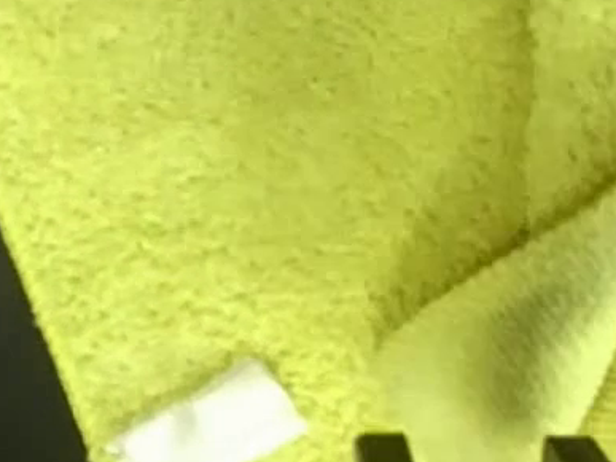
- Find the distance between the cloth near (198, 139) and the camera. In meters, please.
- 0.208 meters
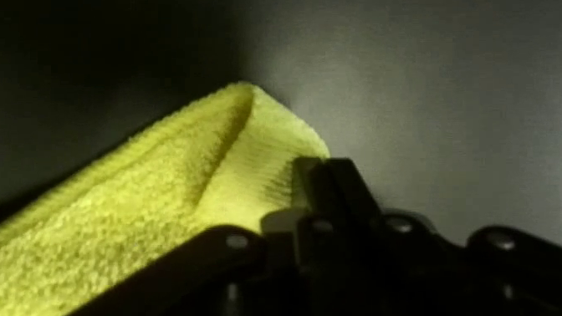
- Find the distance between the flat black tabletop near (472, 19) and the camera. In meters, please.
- 0.203 meters
